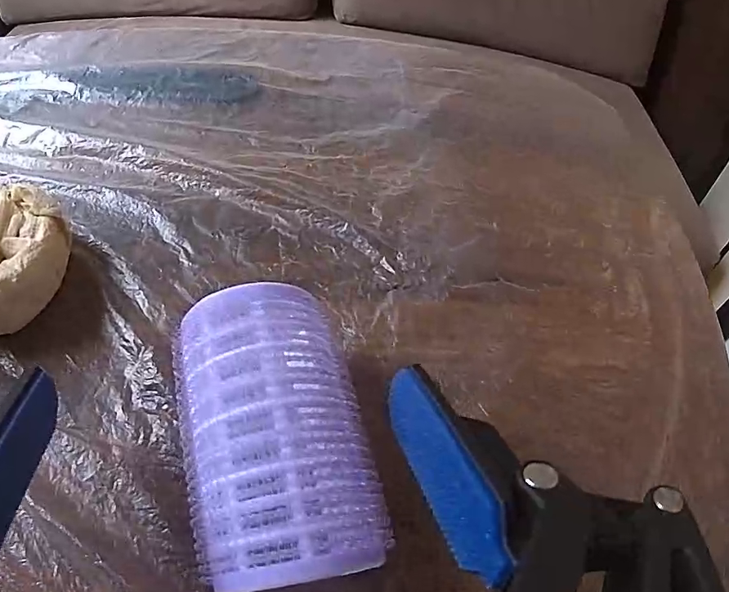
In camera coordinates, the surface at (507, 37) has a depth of 1.163m.
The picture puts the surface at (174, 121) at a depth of 0.202m.
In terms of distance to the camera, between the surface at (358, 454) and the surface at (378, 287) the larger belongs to the surface at (378, 287).
